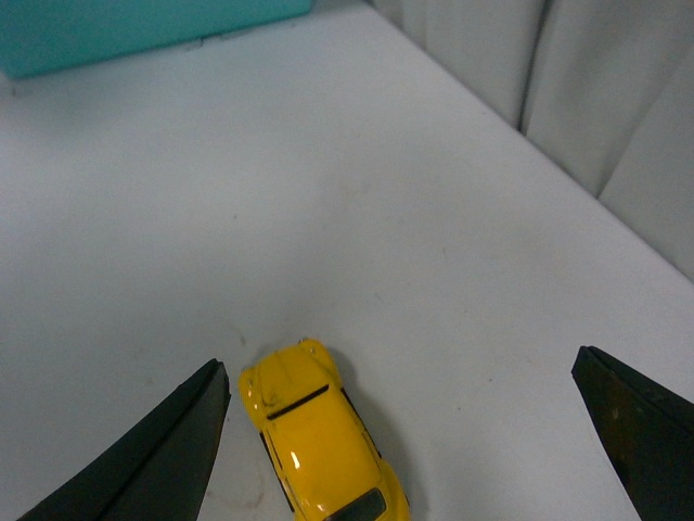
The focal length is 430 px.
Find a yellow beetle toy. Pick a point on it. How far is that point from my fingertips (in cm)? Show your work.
Where the fingertips would meet: at (381, 362), depth ≈ 10.0 cm
Yellow beetle toy: at (318, 436), depth ≈ 17.5 cm
Forward = object depth − fingertip depth = 17.5 − 10.0 = 7.5 cm
Right of the fingertips ≈ -2.0 cm
Down from the fingertips ≈ 4.7 cm
Total distance = √(forward² + right² + down²) = √(7.5² + (-2.0)² + 4.7²) = 9.1 cm
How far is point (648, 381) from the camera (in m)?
0.083
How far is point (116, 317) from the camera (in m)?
0.254
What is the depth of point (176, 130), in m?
0.368
